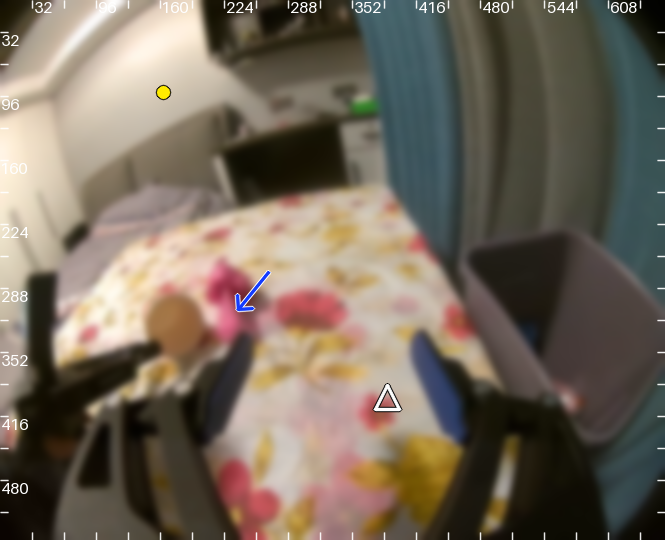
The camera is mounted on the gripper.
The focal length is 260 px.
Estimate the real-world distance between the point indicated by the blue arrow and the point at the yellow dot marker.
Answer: 2178 mm
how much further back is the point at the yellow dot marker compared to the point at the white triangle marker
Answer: 1153 mm
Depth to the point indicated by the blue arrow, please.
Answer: 298 mm
